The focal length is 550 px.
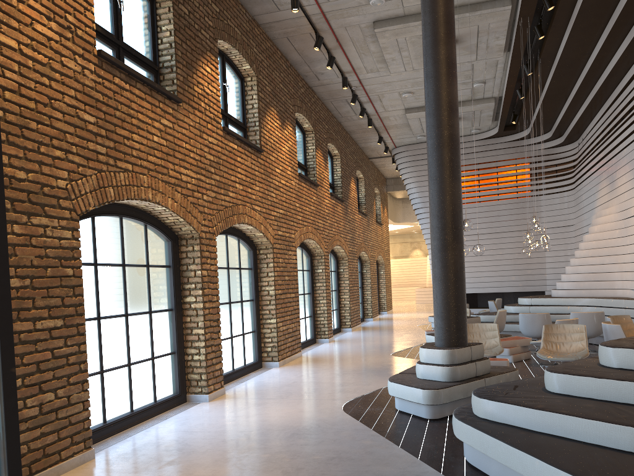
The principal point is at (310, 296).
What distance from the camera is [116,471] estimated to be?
15.2 feet

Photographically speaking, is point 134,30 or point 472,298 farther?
point 472,298

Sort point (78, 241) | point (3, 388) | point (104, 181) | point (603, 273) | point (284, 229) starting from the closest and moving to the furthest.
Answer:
point (3, 388) → point (78, 241) → point (104, 181) → point (284, 229) → point (603, 273)

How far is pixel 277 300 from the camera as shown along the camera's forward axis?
10.1m

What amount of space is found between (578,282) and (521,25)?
5.72 meters

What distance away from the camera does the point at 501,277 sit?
18091mm

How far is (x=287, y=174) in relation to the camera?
1103 cm

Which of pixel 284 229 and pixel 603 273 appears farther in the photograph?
pixel 603 273

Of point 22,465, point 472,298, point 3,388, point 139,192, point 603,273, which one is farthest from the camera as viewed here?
point 472,298

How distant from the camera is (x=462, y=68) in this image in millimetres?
12211

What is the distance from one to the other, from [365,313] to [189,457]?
15.6m

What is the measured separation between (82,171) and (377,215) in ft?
62.8

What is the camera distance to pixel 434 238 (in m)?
6.30

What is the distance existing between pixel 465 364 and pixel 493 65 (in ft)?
28.5

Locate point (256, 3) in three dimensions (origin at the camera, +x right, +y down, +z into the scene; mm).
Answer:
(-887, -4820, 8967)

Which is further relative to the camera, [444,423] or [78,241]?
[444,423]

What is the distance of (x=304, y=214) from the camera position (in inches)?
477

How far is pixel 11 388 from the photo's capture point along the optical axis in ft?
9.01

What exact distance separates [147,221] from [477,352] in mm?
4231

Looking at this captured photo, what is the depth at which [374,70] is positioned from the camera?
1207cm

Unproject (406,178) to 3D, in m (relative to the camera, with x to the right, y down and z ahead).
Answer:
(3.41, -4.20, 19.42)

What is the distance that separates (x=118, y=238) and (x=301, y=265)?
7125 mm

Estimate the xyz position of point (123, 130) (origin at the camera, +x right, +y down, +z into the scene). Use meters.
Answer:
(-1.94, -1.73, 5.67)
